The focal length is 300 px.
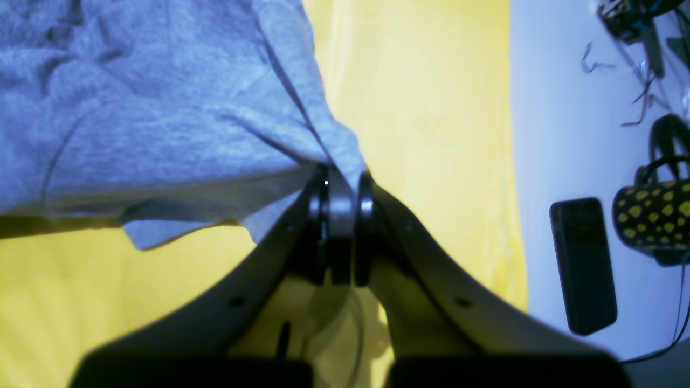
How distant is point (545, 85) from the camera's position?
1.088ft

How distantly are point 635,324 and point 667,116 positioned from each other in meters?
0.295

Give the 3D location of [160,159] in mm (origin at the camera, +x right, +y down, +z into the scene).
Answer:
(-81, -15, 129)

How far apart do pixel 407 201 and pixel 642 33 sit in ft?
1.475

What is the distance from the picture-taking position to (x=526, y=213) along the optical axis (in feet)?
0.997

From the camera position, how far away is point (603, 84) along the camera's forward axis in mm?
368

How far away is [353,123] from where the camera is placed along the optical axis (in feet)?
0.814

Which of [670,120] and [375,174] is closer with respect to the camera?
[375,174]

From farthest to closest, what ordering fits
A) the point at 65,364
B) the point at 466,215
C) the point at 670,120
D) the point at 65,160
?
the point at 670,120
the point at 466,215
the point at 65,364
the point at 65,160

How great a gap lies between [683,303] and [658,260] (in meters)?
0.077

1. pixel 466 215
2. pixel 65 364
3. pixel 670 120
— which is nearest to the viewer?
pixel 65 364

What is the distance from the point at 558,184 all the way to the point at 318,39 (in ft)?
0.962

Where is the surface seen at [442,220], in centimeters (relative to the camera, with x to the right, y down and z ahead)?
(8.8, 2.4, 26.6)

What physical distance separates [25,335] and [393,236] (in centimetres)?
23.6

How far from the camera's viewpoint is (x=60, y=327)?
0.178 metres

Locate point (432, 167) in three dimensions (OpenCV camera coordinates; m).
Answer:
(0.079, -0.024, 0.269)

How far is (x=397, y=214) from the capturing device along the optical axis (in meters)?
0.089

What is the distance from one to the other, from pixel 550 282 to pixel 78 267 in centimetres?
40.4

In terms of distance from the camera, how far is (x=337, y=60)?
0.819ft

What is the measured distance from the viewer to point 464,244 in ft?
0.886

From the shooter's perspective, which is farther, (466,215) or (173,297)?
(466,215)

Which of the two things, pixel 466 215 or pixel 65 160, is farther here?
pixel 466 215

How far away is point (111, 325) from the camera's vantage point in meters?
0.186
